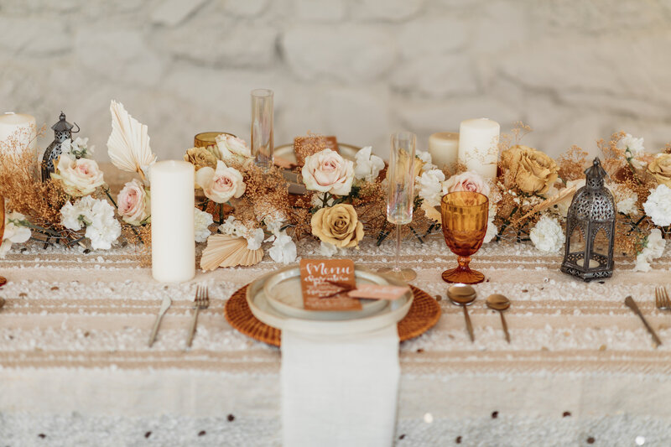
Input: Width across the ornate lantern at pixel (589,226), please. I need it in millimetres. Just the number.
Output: 81
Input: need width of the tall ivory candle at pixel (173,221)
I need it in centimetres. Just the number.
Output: 6.9
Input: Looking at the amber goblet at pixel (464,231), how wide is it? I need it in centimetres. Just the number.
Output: 7.2
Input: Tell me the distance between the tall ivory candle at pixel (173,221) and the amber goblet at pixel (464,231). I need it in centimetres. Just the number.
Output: 48.7
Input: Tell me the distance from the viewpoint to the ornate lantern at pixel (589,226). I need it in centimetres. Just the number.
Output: 204.4
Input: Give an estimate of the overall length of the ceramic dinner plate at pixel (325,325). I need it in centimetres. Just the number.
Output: 23.0
